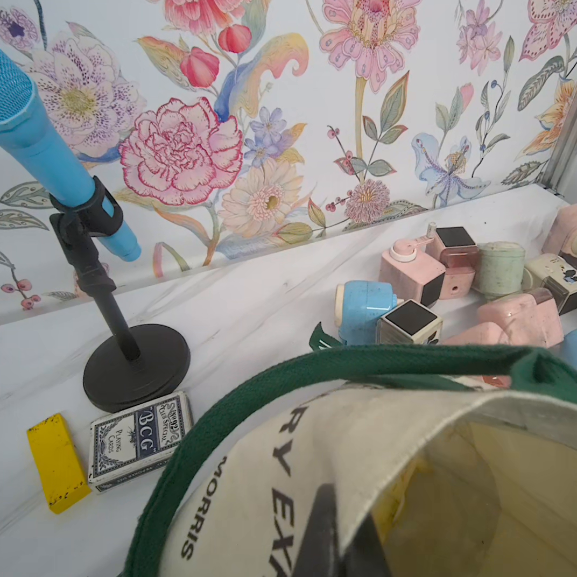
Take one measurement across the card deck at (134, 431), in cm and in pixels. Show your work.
Real size ≈ 6.5 cm
Opposite edges: (127, 409), (148, 471)
Size in the image = √((148 − 127)² + (471 − 409)²) = 65 px
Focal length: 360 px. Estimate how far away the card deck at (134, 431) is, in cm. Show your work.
Depth = focal length × real size ÷ size in the image = 360 × 6.5 ÷ 65 = 36.0 cm
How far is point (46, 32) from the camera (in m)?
0.359
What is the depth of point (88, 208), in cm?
30.9
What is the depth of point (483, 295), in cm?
51.9
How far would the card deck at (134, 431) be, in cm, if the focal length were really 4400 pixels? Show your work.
Depth = focal length × real size ÷ size in the image = 4400 × 6.5 ÷ 65 = 440.0 cm
